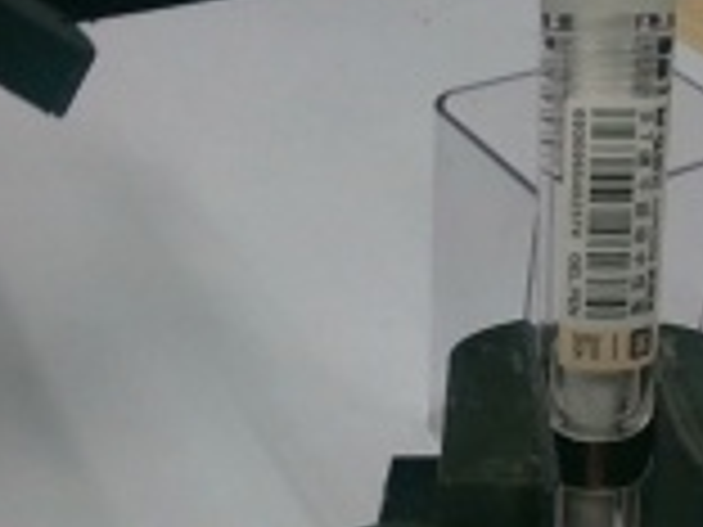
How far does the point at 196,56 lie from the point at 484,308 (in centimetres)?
28.2

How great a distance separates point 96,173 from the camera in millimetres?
390

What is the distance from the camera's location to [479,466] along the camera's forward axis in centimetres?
7.4

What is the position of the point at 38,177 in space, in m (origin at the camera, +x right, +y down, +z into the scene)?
(-0.114, -0.031, 0.388)

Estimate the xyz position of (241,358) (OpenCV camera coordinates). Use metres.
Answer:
(-0.033, 0.029, 0.306)

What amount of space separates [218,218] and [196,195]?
1.7 cm

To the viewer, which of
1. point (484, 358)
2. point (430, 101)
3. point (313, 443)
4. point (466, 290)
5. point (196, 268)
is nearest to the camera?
point (484, 358)

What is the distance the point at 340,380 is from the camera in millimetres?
298

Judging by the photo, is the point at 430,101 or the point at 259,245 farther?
the point at 430,101

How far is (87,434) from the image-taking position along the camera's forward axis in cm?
28.3

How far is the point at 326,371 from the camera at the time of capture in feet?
0.986

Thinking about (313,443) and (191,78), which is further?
(191,78)

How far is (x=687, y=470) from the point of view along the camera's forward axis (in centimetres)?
7.5

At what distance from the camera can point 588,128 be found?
0.073 meters

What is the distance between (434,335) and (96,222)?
156mm

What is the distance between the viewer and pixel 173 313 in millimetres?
324

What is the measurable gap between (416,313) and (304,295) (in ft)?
0.125
